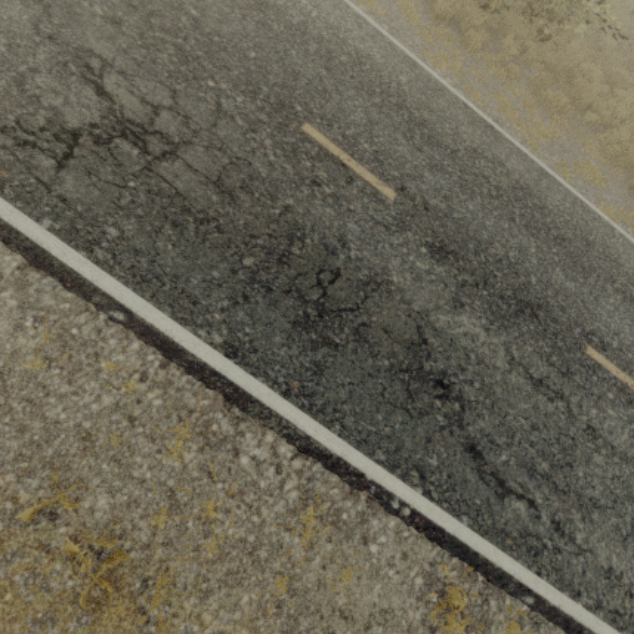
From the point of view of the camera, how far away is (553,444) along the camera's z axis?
6.89 meters

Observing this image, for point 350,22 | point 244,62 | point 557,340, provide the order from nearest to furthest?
1. point 244,62
2. point 557,340
3. point 350,22

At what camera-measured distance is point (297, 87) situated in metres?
7.05

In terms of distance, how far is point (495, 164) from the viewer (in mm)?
8590

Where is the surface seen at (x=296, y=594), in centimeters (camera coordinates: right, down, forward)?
(-20, 275, 517)

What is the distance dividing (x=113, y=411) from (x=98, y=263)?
1.56 metres

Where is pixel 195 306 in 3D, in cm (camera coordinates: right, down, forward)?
(-137, -15, 544)

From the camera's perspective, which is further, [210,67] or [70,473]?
[210,67]

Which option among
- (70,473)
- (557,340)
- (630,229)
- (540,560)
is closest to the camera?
(70,473)

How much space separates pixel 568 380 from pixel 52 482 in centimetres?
691

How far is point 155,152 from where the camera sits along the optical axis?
5.75 m

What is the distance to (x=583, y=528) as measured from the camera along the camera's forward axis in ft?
21.9

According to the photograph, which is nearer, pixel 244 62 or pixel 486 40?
pixel 244 62

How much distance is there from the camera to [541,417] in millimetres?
6947

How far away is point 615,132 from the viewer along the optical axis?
11.0 metres

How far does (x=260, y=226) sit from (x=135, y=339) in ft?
6.66

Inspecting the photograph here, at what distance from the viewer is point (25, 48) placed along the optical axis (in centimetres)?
546

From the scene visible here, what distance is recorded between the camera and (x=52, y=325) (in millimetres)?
4952

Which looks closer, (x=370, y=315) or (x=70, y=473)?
(x=70, y=473)

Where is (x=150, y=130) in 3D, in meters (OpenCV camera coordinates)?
(-2.11, -2.38, 5.80)

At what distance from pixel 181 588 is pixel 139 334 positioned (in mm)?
2446

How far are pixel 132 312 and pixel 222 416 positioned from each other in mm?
1483

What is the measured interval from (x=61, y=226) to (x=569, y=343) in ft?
24.5
